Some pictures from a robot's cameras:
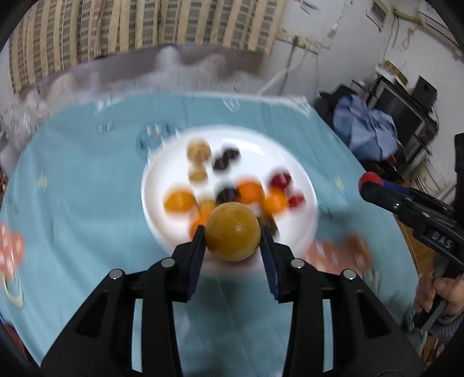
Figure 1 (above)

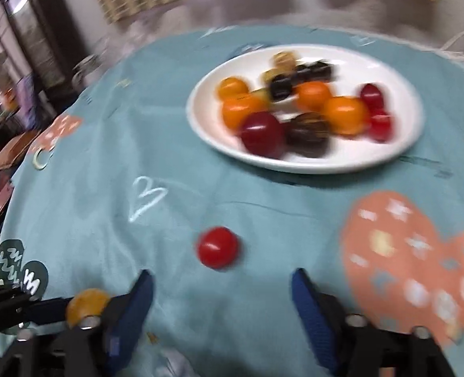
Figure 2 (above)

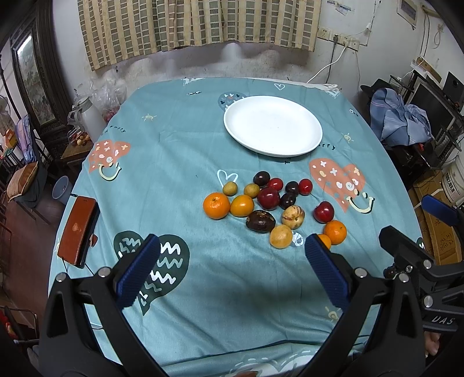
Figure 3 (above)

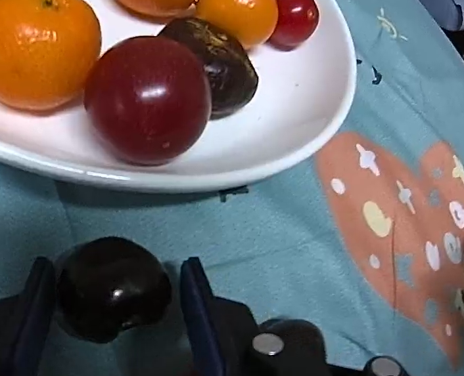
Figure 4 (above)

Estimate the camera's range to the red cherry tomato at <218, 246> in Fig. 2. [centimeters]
16.2
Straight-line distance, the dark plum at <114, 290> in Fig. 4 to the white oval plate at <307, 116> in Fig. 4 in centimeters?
11.3
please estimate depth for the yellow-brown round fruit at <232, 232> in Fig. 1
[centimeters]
9.9
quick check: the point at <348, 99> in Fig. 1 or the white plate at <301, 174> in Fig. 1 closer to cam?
white plate at <301, 174> in Fig. 1
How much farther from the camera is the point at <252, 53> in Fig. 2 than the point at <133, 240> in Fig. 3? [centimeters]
4.3
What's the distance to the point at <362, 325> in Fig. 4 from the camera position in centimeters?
16.5
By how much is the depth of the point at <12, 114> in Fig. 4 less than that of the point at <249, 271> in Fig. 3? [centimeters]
13.2
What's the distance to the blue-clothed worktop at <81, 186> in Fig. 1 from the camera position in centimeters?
21.4
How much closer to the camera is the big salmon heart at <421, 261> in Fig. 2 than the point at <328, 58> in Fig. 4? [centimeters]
7.1
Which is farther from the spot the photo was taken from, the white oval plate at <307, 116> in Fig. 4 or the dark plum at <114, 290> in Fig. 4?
white oval plate
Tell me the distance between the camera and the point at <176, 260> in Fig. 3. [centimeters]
25.7
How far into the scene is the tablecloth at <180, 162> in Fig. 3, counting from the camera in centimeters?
37.8
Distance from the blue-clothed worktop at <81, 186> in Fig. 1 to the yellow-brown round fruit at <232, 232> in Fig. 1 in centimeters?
27.4
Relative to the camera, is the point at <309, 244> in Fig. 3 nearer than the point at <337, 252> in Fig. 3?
yes
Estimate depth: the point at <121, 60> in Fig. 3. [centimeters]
75.4
